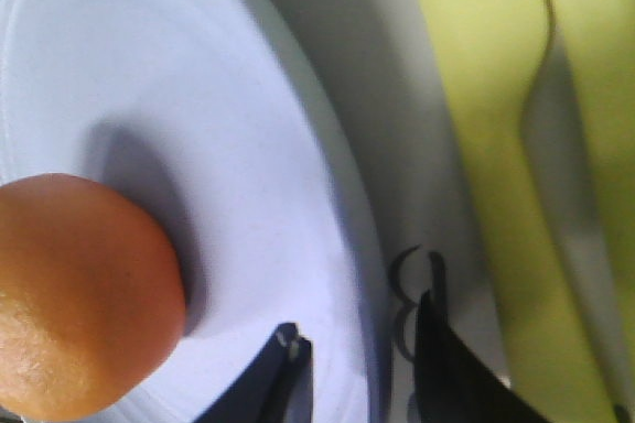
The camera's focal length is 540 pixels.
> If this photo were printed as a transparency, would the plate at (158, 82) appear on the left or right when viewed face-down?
right
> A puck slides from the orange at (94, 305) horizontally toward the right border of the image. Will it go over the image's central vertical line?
yes
